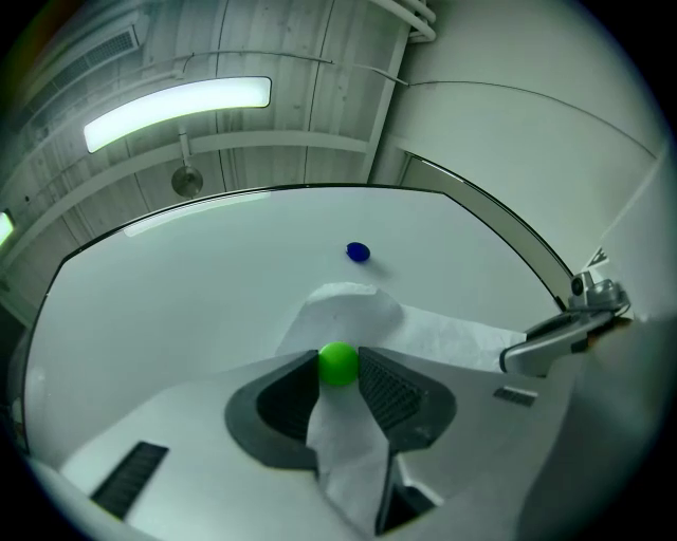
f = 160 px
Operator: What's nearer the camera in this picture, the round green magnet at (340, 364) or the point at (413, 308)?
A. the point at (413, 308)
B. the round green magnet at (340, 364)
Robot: B.
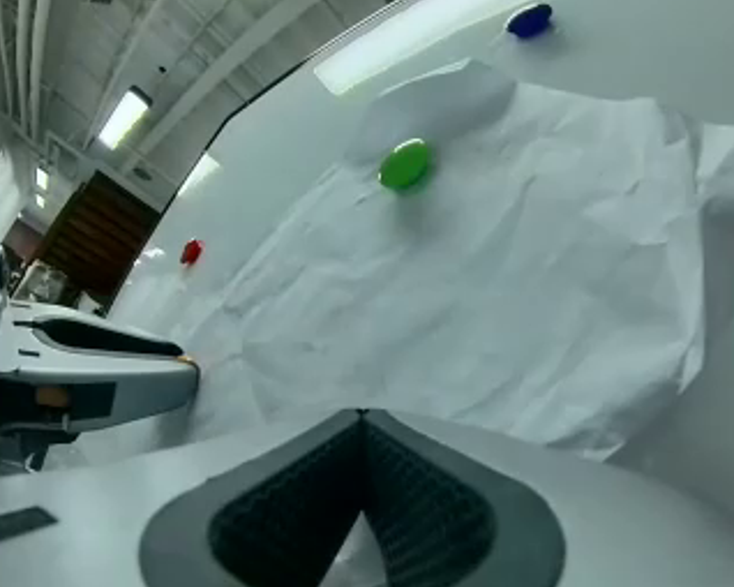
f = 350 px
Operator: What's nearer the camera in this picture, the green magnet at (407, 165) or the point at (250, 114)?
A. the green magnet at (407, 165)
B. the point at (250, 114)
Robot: A.
